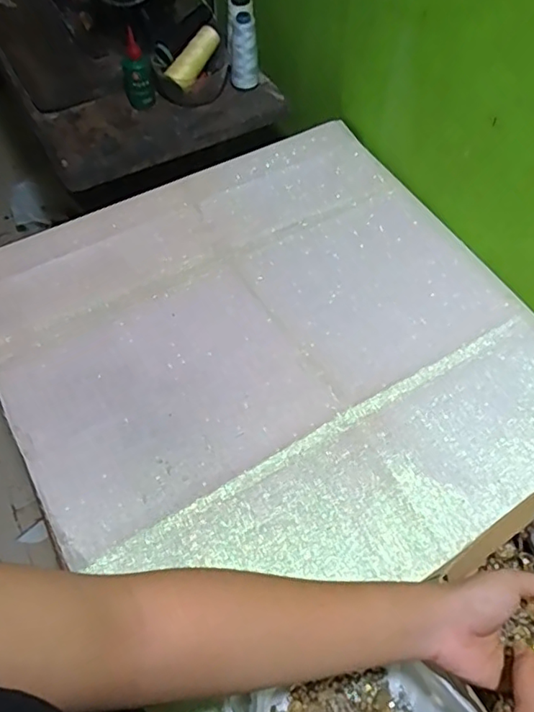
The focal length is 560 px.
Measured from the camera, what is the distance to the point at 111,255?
29.48 inches

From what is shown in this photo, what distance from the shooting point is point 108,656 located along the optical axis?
297 millimetres

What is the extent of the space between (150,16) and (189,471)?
0.819 m

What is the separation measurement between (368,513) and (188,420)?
215mm

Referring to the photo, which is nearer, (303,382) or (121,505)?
(121,505)

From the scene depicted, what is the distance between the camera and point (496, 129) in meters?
0.643

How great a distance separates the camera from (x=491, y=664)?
15.55 inches

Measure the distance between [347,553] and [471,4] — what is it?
1.939 feet

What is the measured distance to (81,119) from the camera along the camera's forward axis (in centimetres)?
91.1

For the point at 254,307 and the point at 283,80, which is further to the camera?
the point at 283,80

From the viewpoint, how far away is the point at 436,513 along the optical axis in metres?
0.575

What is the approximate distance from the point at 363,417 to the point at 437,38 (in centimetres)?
45.9

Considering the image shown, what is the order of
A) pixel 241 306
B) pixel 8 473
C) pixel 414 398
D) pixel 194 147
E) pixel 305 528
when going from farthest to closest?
pixel 8 473 → pixel 194 147 → pixel 241 306 → pixel 414 398 → pixel 305 528

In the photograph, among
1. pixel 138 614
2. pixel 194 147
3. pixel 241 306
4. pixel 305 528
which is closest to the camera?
pixel 138 614

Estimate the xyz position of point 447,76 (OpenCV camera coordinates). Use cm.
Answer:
(21.9, -33.8, 67.3)

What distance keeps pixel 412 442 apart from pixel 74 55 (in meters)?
0.926

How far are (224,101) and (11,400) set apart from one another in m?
0.619

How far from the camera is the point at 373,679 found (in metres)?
0.488

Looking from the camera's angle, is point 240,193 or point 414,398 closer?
point 414,398

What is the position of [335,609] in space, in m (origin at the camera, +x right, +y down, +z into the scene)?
(0.044, 0.164, 0.371)

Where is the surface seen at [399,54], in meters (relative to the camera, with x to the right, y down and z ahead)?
(0.174, -0.398, 0.733)

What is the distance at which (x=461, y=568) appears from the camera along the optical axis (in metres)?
0.449

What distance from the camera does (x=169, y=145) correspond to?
88.7cm
